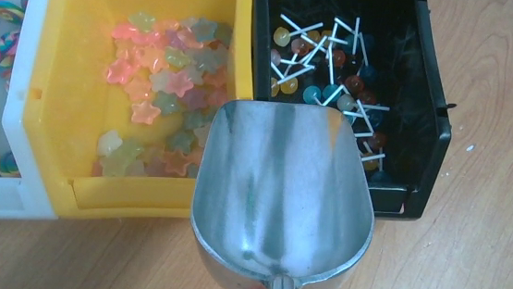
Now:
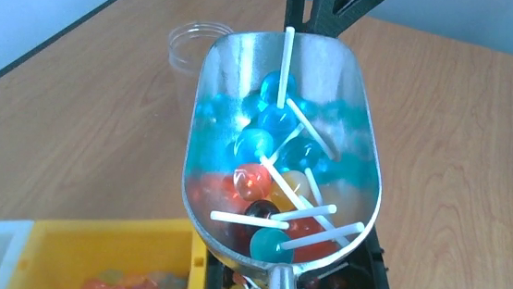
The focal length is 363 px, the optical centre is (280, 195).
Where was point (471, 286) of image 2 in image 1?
[499, 114]
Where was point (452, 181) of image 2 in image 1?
[512, 11]
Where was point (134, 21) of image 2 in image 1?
out of view
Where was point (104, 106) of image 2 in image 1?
out of view
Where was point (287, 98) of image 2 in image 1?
out of view
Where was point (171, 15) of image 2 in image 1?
out of view
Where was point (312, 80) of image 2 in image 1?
out of view
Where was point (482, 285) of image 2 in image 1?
[509, 115]
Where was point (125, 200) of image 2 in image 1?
out of view
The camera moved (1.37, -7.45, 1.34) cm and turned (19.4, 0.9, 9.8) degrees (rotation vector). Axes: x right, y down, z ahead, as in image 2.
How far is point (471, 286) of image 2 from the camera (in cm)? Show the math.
In image 1: (499, 114)
Lens distortion: small
Without the rotation = (499, 114) rotated by (-19.4, -0.9, -9.8) degrees = (478, 204)
Disparity in y = 204 - 286 = -82 px
Pixels from centre = 204 - 195 = 9 px
Depth = (focal length · move down - pixels from centre · move ahead) / disparity = (363 · (-7.45) - 9 · 1.34) / (-82) = (-2704.35 - 12.06) / (-82) = -2716.41 / (-82) = 33.1 cm
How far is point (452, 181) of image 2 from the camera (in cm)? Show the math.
In image 1: (512, 11)
Lens distortion: small
Without the rotation = (512, 11) rotated by (-19.4, -0.9, -9.8) degrees = (458, 117)
Disparity in y = 117 - 181 = -64 px
Pixels from centre = 117 - 195 = -78 px
Depth = (focal length · move down - pixels from centre · move ahead) / disparity = (363 · (-7.45) - (-78) · 1.34) / (-64) = (-2704.35 - (-104.52)) / (-64) = -2599.83 / (-64) = 40.6 cm
